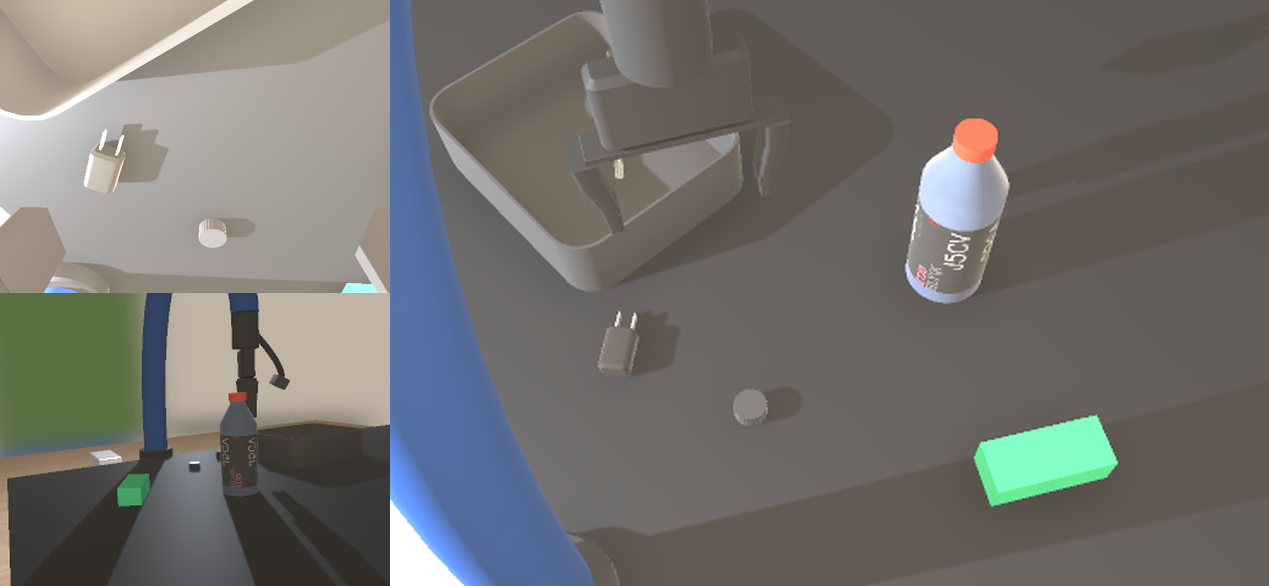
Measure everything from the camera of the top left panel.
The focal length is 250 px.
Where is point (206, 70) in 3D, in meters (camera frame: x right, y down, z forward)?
(0.007, -0.051, 0.169)

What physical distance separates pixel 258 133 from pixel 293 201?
78 mm

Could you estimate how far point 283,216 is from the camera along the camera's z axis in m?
0.233

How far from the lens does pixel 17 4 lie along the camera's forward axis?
0.491 ft

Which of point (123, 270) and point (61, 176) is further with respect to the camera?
point (123, 270)

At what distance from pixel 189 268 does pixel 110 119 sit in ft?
0.616

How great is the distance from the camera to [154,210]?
0.234m

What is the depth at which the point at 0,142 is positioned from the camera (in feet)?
0.661

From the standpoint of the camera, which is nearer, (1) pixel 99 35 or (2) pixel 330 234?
(1) pixel 99 35

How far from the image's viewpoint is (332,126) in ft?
0.612

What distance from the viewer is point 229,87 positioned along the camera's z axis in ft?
0.572

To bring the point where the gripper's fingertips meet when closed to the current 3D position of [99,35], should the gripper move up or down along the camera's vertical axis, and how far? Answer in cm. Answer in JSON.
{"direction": "up", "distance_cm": 9.8}

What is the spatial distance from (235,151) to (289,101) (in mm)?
55

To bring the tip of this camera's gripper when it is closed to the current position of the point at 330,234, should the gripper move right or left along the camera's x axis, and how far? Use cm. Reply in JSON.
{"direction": "right", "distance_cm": 12.7}

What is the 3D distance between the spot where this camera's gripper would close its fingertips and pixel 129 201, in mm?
160

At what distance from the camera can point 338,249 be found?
9.98 inches

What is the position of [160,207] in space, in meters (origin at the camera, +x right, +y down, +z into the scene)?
(-0.032, 0.057, 0.232)

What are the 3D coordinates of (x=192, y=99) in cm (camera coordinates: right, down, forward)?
(-0.2, -3.4, 17.9)

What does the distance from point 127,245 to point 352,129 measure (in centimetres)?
23.2

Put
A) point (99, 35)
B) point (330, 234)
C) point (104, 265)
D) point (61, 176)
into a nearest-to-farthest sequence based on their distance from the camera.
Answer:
point (99, 35) < point (61, 176) < point (330, 234) < point (104, 265)

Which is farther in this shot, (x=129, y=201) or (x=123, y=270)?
(x=123, y=270)

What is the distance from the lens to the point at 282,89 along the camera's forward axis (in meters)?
0.173

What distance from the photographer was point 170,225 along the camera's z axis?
24.3cm

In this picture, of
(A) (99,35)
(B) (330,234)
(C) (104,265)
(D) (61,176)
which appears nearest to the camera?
(A) (99,35)

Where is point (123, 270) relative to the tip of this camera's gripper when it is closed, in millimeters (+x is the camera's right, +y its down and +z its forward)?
(-85, 111, 197)

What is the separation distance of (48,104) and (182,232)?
0.558 feet

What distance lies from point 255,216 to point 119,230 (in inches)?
5.29
